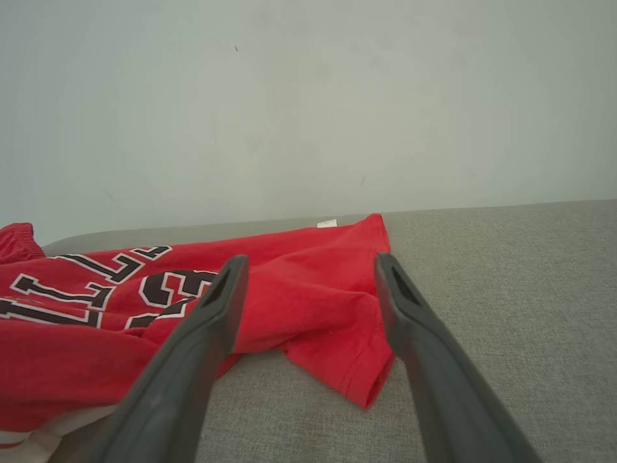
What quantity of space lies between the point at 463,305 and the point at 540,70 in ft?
1.27

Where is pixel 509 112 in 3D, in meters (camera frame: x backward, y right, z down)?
(-0.442, 0.293, -0.173)

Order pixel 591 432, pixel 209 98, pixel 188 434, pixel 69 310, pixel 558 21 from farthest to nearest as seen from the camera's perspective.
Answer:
pixel 209 98 → pixel 558 21 → pixel 69 310 → pixel 591 432 → pixel 188 434

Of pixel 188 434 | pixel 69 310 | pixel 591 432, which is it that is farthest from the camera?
pixel 69 310

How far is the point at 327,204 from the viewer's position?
58.2 centimetres

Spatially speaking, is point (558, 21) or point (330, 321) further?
point (558, 21)

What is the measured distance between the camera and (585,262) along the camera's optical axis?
24.7 centimetres

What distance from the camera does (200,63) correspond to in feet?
1.72

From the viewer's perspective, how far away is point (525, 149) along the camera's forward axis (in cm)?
45.7

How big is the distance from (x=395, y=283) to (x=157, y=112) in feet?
2.04

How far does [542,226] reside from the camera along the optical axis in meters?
0.31

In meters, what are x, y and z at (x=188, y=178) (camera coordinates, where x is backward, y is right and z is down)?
(-0.629, -0.234, -0.104)

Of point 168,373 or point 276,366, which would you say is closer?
point 168,373

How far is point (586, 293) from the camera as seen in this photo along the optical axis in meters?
0.22

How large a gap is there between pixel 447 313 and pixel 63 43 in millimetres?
762

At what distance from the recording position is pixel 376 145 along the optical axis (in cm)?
51.3

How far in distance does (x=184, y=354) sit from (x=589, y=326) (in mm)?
246

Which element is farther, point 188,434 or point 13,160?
point 13,160

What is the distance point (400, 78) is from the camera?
46.0 centimetres

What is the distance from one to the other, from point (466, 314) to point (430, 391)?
0.598 ft

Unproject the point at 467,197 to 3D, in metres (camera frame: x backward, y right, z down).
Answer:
(-0.510, 0.263, -0.056)

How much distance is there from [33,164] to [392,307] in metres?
0.92

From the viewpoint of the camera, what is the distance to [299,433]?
7.00 inches
